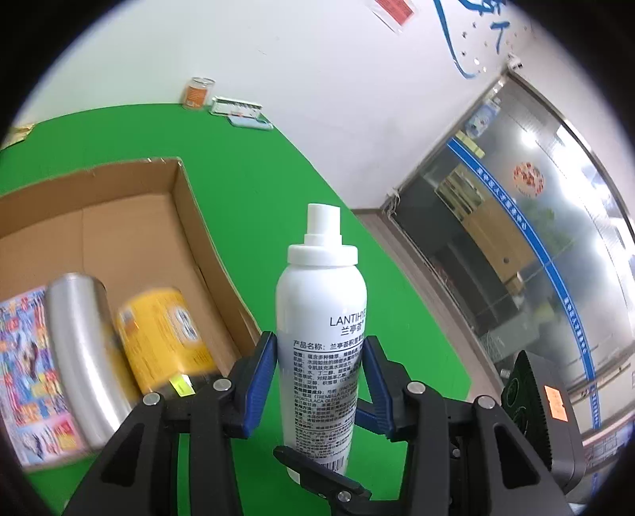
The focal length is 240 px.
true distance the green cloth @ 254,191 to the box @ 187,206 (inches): 8.3
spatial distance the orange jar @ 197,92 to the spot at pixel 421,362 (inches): 41.1
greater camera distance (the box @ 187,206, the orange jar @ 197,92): orange jar
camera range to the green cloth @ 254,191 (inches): 21.2
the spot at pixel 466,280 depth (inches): 82.5
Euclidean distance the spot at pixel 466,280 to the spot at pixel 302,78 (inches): 86.1
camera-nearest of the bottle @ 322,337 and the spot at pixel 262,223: bottle @ 322,337
